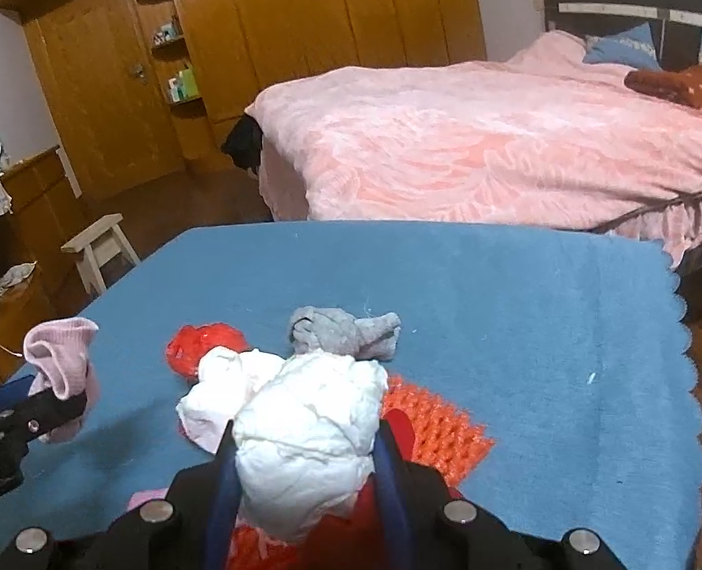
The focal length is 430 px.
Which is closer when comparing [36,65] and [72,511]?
[72,511]

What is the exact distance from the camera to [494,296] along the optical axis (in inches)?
12.67

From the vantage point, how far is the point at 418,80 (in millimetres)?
1457

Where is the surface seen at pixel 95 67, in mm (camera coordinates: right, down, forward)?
(-2032, -1884, 2703)

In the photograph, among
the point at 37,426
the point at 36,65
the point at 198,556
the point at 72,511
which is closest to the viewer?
the point at 198,556

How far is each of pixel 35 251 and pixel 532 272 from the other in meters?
1.835

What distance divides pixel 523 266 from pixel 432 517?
12.28 inches

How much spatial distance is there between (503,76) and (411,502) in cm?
166.9

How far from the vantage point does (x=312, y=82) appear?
1.607m

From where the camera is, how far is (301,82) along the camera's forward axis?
1645 mm

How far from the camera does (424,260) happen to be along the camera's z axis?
38.4cm

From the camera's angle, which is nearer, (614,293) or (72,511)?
(72,511)

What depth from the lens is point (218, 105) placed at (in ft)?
8.982

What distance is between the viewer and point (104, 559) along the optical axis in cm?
5.2

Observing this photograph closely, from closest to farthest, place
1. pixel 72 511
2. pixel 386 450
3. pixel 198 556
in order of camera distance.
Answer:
pixel 198 556, pixel 386 450, pixel 72 511

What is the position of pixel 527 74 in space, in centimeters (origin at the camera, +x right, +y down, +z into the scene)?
(74.3, -88.1, 149.1)

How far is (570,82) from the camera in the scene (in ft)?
4.150

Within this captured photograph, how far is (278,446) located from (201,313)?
299 millimetres

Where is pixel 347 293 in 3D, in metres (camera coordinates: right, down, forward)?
(-0.003, 0.007, 0.359)

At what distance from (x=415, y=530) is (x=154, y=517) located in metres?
0.051

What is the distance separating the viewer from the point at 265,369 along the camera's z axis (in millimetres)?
221

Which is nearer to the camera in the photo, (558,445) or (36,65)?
(558,445)

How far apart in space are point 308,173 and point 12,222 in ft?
4.663
